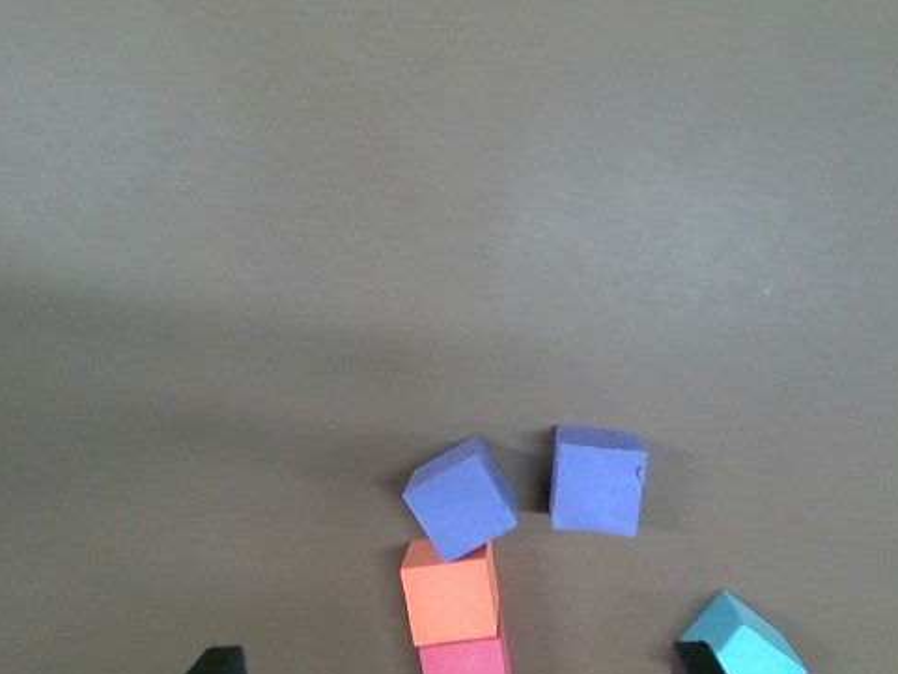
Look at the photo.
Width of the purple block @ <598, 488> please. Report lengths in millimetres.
62 millimetres

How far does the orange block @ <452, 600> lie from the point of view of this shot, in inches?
20 inches

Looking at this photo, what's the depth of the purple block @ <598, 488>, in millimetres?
491 millimetres

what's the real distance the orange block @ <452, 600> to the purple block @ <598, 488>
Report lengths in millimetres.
130 millimetres

